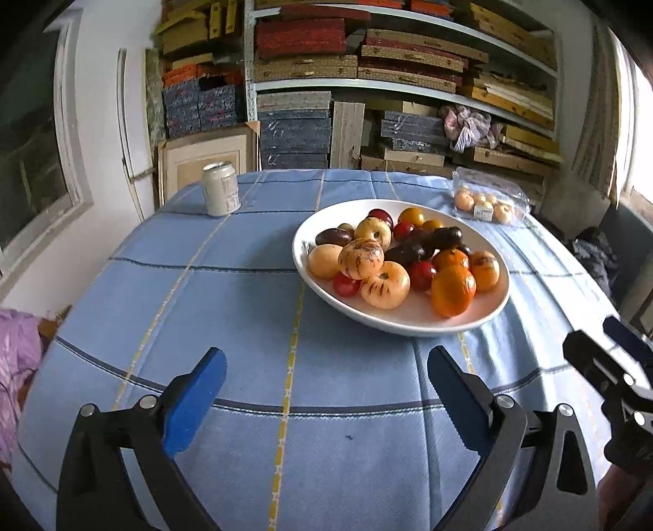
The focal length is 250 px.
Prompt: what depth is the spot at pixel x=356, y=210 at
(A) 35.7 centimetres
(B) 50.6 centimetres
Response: A

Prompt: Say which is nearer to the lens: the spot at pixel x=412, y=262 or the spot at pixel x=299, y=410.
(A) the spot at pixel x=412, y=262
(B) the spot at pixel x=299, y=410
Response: B

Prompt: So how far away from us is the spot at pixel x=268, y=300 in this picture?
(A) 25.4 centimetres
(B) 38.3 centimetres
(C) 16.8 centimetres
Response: A

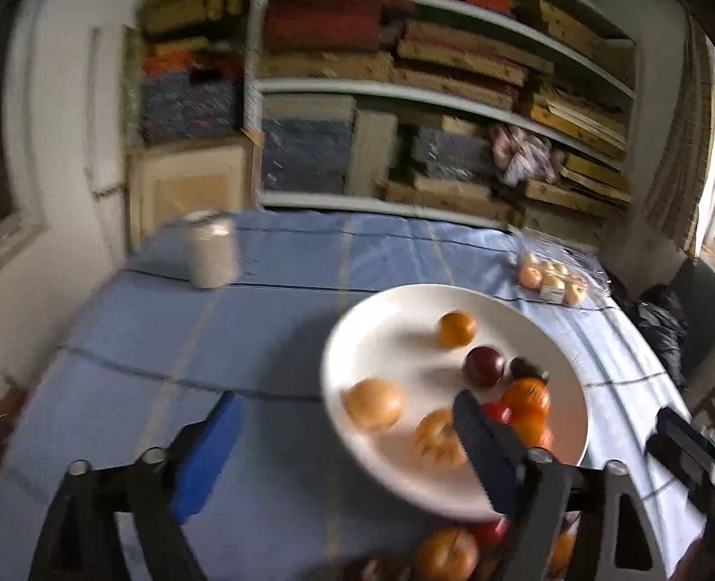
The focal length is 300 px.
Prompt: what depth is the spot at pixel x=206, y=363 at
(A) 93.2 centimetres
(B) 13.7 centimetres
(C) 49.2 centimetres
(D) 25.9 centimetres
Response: D

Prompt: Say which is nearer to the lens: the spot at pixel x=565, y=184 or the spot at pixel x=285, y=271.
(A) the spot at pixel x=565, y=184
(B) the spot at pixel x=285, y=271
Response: B

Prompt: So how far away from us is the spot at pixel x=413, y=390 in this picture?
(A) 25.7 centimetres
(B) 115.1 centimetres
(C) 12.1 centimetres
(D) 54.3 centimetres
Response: A

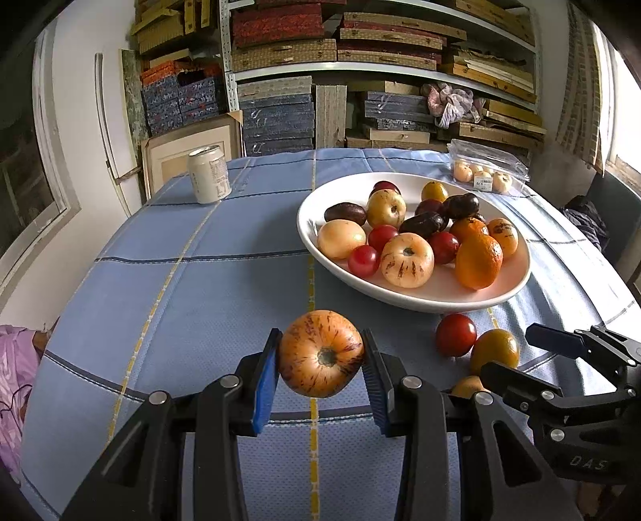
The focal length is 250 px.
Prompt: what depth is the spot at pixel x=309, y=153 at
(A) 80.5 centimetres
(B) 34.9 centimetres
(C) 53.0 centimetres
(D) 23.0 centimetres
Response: C

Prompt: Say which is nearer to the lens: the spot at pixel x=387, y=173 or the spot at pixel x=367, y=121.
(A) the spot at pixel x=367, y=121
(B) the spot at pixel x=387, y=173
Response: B

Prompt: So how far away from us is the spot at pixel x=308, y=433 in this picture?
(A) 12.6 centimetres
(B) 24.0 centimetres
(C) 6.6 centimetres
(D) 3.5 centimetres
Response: A

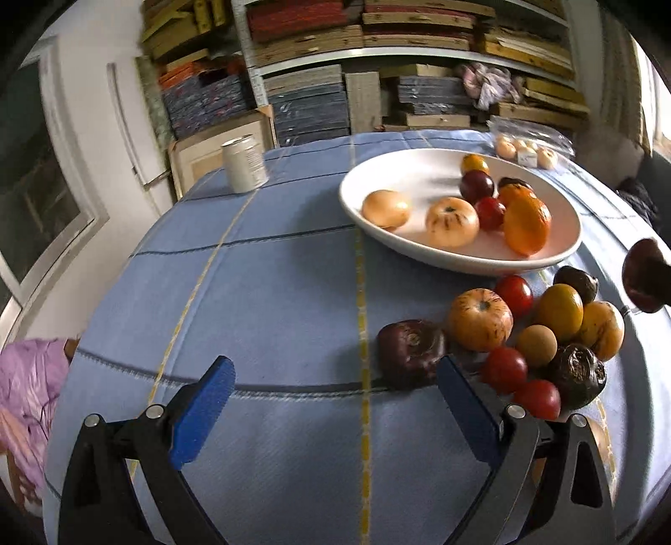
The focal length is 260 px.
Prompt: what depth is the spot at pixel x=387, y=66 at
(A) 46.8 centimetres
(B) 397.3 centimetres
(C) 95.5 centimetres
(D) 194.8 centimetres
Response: C

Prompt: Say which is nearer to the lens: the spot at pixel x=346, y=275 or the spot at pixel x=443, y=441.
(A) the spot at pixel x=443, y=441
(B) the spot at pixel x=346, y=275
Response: A

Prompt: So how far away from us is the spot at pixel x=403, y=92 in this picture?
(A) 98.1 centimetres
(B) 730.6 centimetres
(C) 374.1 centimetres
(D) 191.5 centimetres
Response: A

